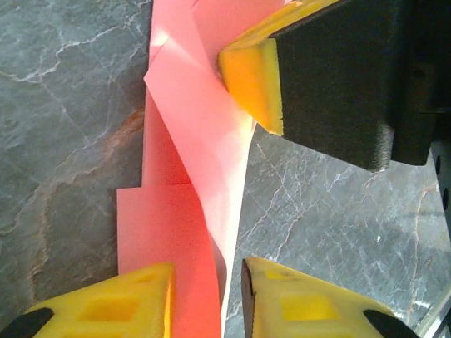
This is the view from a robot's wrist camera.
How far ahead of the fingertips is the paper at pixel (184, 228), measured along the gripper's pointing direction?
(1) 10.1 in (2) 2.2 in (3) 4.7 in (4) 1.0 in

(4)

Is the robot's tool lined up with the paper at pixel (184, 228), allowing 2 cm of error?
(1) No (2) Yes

(2)

